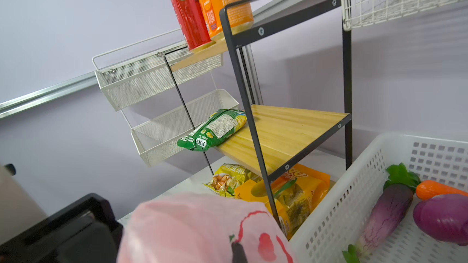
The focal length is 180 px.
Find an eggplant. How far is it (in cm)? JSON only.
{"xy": [389, 210], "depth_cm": 30.1}
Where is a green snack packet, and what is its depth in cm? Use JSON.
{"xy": [227, 120], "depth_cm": 41.5}
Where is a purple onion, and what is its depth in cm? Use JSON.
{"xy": [444, 220], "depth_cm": 24.9}
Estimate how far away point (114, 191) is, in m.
0.631
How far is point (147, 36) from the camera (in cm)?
56.2
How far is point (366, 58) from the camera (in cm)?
38.5
